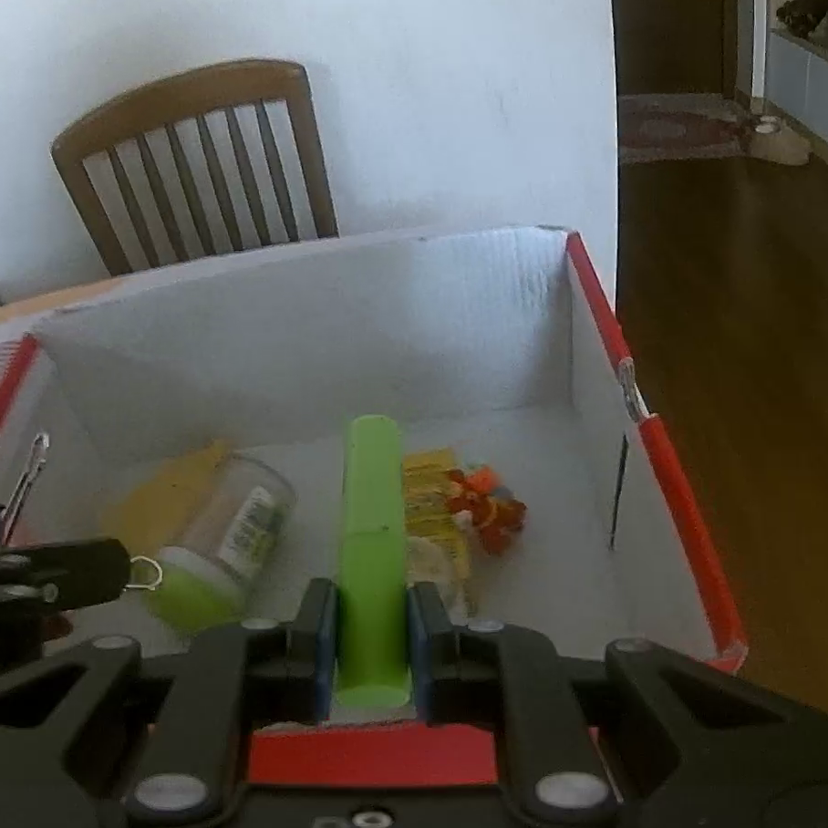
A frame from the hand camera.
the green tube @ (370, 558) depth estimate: 14 cm
